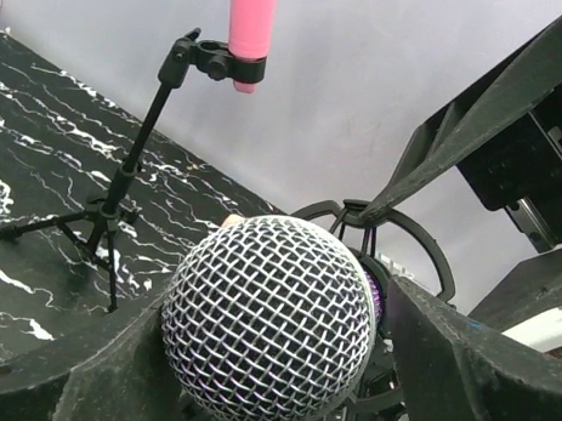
depth from camera for the point at (159, 282) 61.8 cm
The point at (531, 200): less than 20 cm from camera? no
Okay, how far behind the point at (186, 383) does the point at (204, 138) sit? 70.0 cm
Estimate how far from the lens the point at (352, 171) is. 77.8 cm
Which one is closer to the lens, the point at (245, 288) or the point at (544, 322), in this image? the point at (245, 288)
